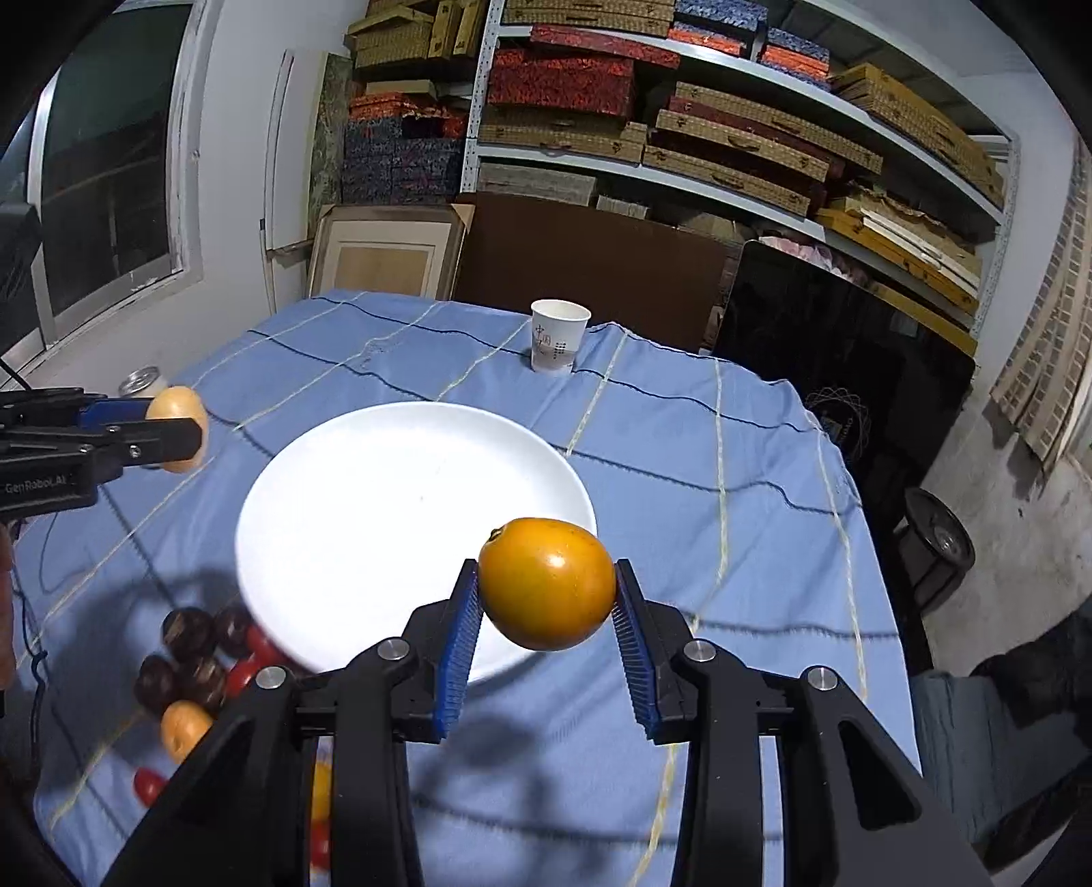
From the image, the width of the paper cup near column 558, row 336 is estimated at 62 millimetres.
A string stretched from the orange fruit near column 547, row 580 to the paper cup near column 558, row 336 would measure 419 millimetres.
